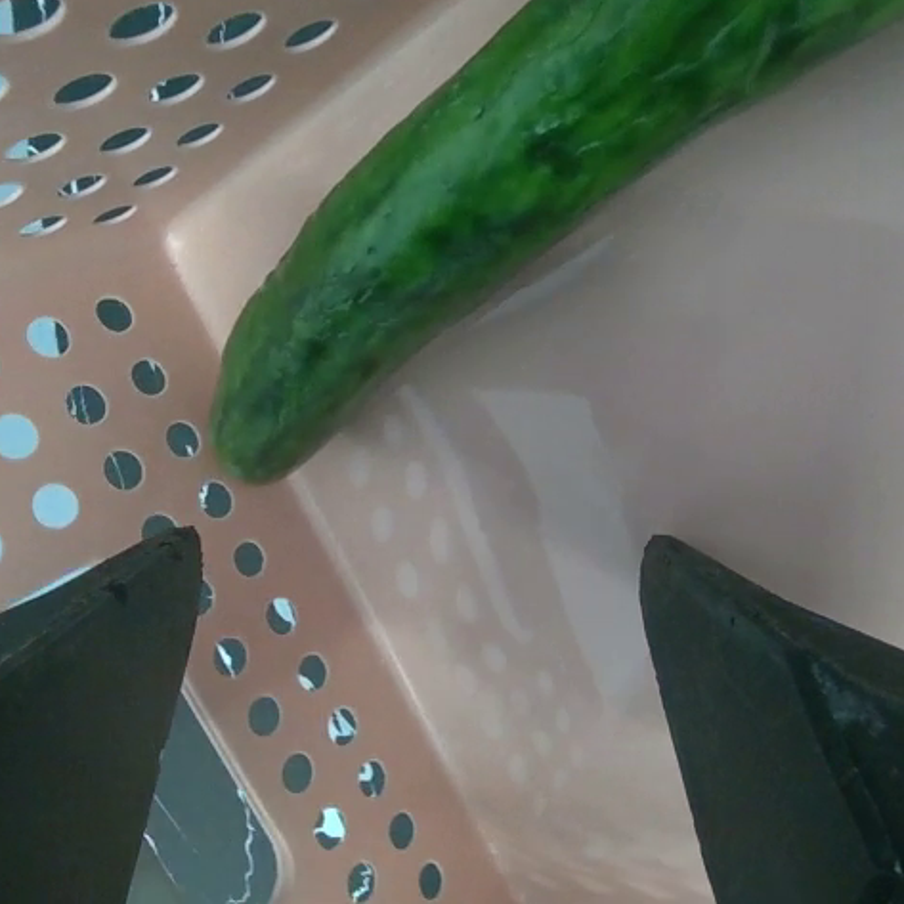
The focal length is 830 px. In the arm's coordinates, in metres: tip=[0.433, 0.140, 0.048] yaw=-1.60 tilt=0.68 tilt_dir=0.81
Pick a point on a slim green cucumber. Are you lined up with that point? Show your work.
Slim green cucumber: at (616, 64)
Where the gripper would land if it went straight down: (475, 501)
Gap right in the image: about 0.032 m
Gap up in the image: about 0.080 m
Image right, in the arm's axes = (cos(yaw), sin(yaw)) = (cos(-1.60), sin(-1.60)) = (-0.029, -1.000)
Image up, in the arm's axes = (-sin(yaw), cos(yaw)) = (1.000, -0.029)
Move = gap right * image right + gap up * image up = 0.032 * (-0.029, -1.000) + 0.080 * (1.000, -0.029) = (0.079, -0.034) m
Goal = tip + move = (0.433, 0.140) + (0.079, -0.034) = (0.512, 0.106) m
Distance to move = sqrt(0.079^2 + (-0.034)^2) = 0.086 m
Lined up (within 0.02 m)? 0.086 >= 0.02, so no
